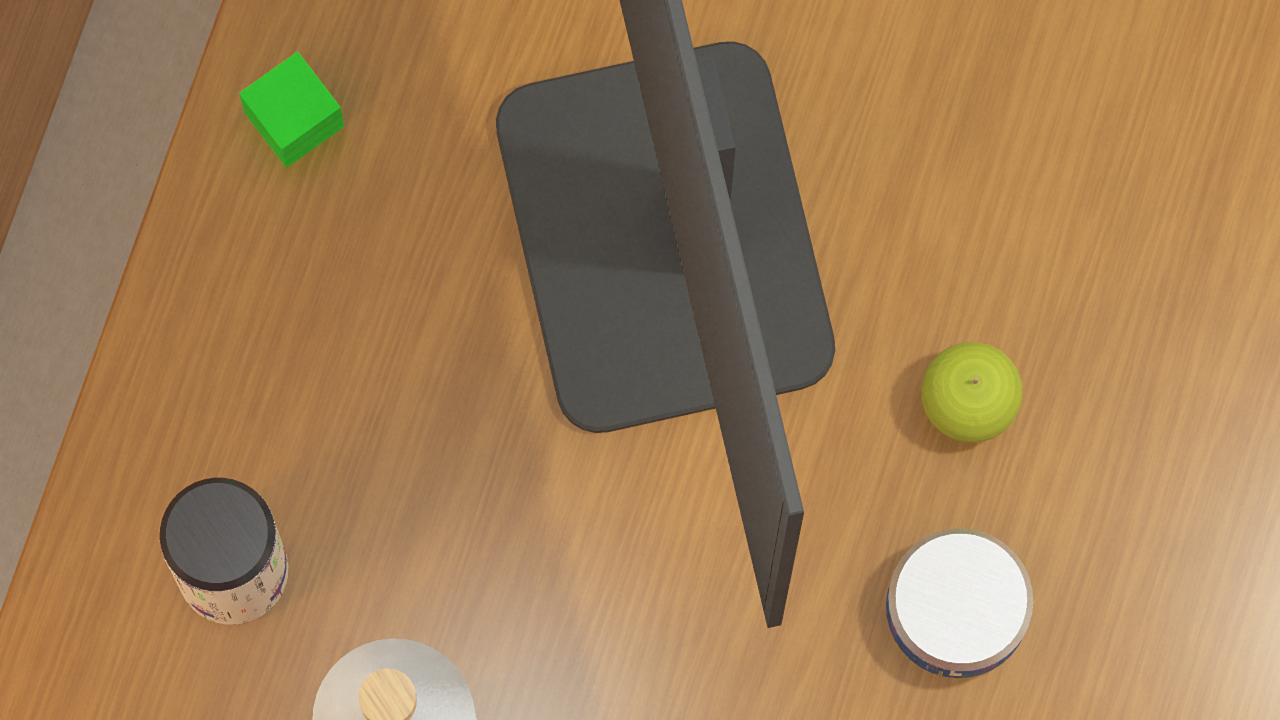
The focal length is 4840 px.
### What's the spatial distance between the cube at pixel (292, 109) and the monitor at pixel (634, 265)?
Around 0.7ft

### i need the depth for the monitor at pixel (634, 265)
Around 9.5ft

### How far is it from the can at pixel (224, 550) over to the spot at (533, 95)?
Around 1.2ft

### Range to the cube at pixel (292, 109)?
Around 9.5ft

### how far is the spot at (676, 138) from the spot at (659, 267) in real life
Around 1.1ft

